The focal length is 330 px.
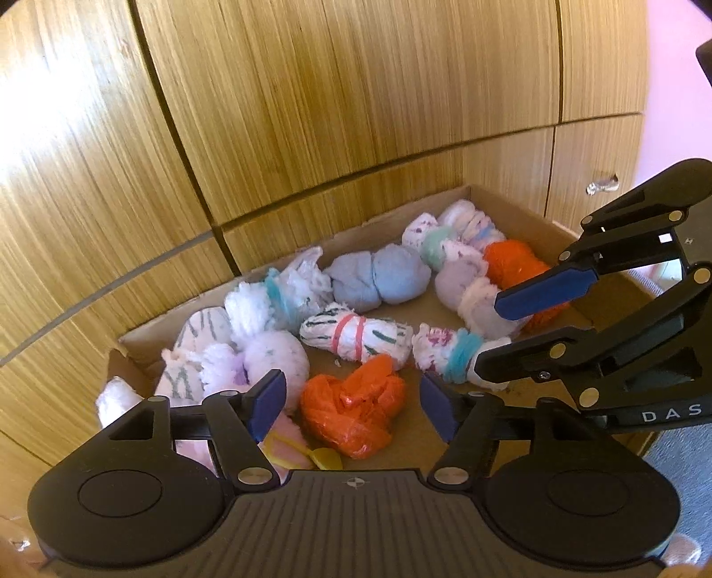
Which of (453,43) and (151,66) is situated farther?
(453,43)

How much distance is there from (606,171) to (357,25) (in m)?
0.410

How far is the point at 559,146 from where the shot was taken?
0.286m

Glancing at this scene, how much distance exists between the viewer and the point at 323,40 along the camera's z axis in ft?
0.498

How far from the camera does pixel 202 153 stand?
0.544 feet

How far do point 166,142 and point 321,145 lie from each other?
0.098 m

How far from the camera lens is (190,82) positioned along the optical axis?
136 mm

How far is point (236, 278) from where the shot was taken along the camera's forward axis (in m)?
0.224

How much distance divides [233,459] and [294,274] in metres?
0.158

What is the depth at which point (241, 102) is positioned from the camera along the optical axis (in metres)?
0.158

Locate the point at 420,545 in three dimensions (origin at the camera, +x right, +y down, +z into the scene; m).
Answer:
(0.010, 0.039, 0.041)

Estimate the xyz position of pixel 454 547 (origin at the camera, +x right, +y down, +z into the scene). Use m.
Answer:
(0.015, 0.039, 0.040)

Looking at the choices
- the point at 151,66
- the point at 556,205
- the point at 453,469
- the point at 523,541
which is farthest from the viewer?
the point at 556,205

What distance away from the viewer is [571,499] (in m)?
0.045

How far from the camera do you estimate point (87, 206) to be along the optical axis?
5.69 inches

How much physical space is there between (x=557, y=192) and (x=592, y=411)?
13.61 inches

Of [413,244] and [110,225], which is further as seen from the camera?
[413,244]
